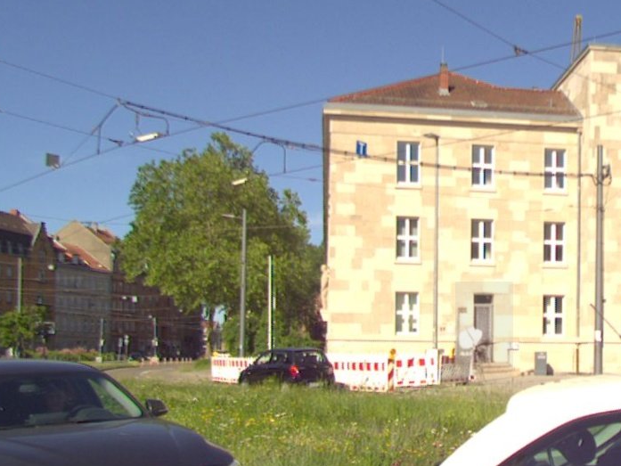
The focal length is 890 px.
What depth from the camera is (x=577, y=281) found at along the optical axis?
137 feet

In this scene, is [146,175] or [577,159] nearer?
[577,159]

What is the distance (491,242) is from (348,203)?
7055mm

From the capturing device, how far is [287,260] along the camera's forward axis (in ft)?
231

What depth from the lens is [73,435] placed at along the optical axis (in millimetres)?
6134

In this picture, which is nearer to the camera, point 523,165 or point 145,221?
point 523,165

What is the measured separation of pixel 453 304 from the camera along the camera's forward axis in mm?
41919

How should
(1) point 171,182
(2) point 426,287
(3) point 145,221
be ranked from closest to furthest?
(2) point 426,287, (3) point 145,221, (1) point 171,182

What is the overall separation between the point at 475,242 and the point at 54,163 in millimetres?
23975

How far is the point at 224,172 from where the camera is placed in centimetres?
7245

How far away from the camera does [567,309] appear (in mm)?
41873

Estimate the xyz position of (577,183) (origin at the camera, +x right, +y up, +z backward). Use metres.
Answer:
(13.04, 2.47, -42.51)

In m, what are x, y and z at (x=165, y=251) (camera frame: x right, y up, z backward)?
(-10.29, -1.45, -68.42)

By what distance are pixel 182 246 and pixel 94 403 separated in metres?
59.2

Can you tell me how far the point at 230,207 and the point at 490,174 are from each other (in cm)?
3003

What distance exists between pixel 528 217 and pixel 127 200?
115ft

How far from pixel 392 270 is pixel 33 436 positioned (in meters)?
36.3

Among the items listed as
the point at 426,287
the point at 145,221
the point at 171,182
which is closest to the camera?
the point at 426,287

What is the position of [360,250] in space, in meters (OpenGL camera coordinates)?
(2.40, -0.79, -42.30)

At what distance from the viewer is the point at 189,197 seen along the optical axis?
68.3 meters

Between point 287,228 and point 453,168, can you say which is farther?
point 287,228

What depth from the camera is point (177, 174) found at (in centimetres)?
7227

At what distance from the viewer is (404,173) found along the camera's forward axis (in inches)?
1693
